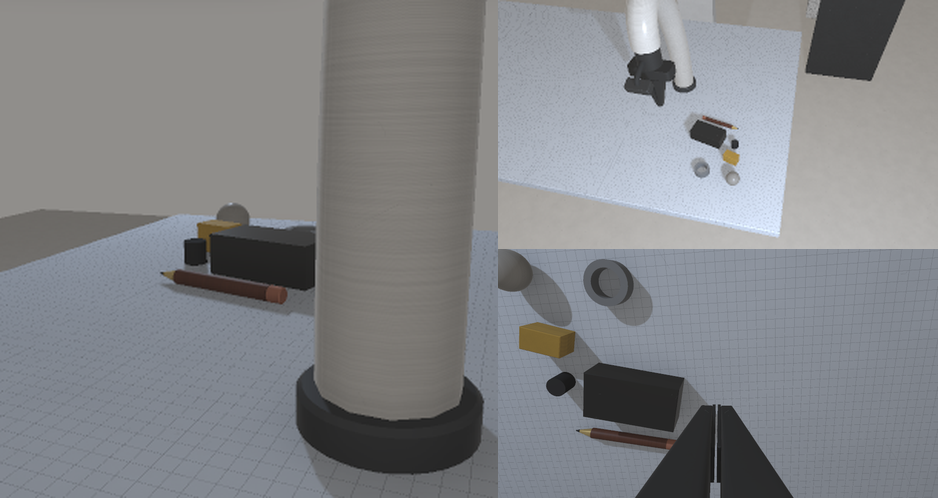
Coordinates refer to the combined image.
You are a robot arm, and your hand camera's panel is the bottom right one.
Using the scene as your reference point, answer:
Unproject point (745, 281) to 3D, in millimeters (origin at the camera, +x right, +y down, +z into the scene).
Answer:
(30, -103, 310)

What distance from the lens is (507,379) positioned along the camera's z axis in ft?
1.186

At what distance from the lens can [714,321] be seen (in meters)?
0.326

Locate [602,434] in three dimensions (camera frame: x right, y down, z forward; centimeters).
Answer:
(-15.2, 8.0, 36.8)

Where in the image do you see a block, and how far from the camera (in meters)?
(632, 396), 0.318 meters

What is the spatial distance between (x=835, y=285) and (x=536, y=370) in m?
0.375

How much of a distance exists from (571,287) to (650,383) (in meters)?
0.144

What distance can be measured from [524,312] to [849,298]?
0.376 meters

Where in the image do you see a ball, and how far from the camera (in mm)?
(513, 270), 282 mm

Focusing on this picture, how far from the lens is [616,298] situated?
0.303 meters

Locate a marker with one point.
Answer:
(628, 438)

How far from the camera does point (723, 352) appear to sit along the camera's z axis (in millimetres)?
338

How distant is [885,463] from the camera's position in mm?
379

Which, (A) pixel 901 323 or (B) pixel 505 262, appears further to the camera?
(A) pixel 901 323

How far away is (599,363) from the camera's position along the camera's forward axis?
346mm

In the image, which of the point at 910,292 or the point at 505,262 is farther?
the point at 910,292

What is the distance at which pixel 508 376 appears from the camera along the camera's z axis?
0.360m

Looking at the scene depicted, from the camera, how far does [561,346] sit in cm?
31.4

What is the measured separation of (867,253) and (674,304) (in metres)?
0.215

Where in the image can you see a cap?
(561, 383)

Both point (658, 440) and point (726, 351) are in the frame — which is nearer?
point (726, 351)
